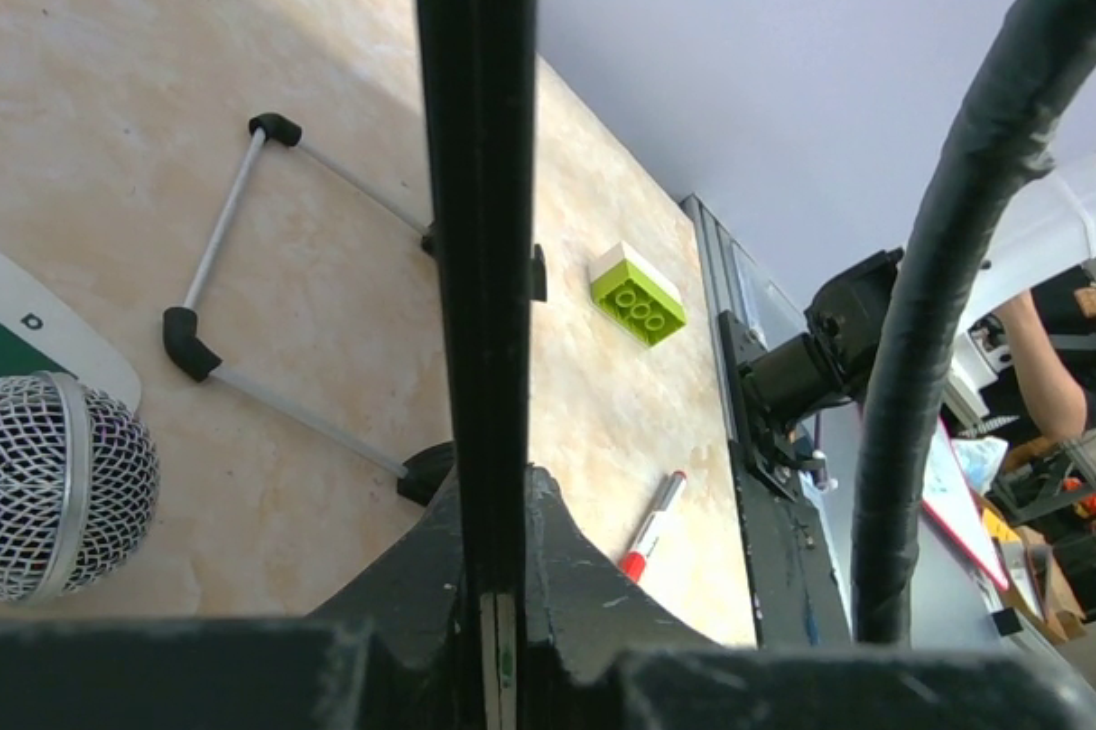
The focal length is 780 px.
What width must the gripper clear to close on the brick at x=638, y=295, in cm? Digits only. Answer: 4.6
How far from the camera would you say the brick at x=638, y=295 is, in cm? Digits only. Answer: 53.1
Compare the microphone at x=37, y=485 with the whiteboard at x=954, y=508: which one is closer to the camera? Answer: microphone
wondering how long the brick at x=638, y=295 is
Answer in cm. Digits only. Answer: 7.7
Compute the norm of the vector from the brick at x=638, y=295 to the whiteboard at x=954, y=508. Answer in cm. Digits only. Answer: 68.6
